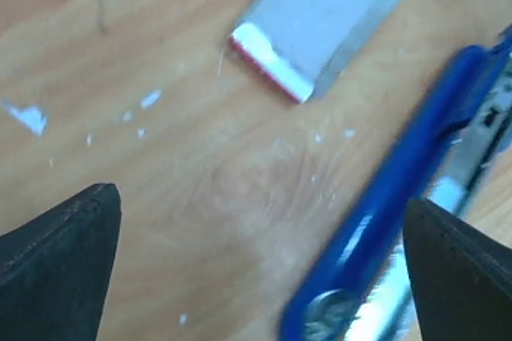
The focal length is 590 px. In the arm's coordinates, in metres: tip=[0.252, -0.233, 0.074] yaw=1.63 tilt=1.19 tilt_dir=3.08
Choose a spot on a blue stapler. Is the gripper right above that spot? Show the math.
Blue stapler: at (351, 311)
Spot straight below the gripper: (209, 237)
Offset right in the picture ≈ 0.047 m
Offset up in the picture ≈ -0.025 m
Picture right, in the arm's axes = (cos(yaw), sin(yaw)) = (cos(1.63), sin(1.63)) = (-0.059, 0.998)
Picture up, in the arm's axes = (-sin(yaw), cos(yaw)) = (-0.998, -0.059)
Move = offset right × picture right + offset up × picture up = 0.047 × (-0.059, 0.998) + (-0.025) × (-0.998, -0.059) = (0.022, 0.048) m
New position = tip + move = (0.252, -0.233) + (0.022, 0.048) = (0.274, -0.185) m
Distance to move = √(0.022² + 0.048²) = 0.053 m
Lined up (within 0.02 m)? 0.053 ≥ 0.02, so no
